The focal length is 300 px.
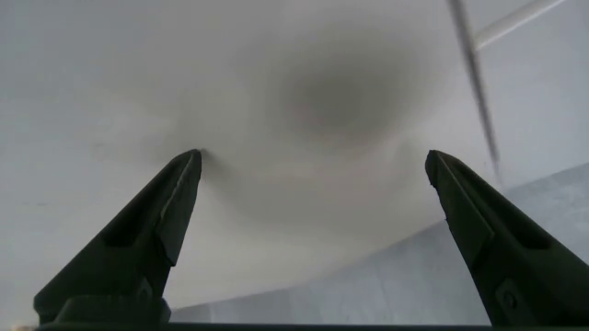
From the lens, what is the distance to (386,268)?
2.059 feet

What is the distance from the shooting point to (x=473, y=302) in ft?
1.782

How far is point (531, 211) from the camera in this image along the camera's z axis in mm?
501

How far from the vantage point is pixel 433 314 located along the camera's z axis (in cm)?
57.4

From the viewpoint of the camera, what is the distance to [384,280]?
0.630 meters
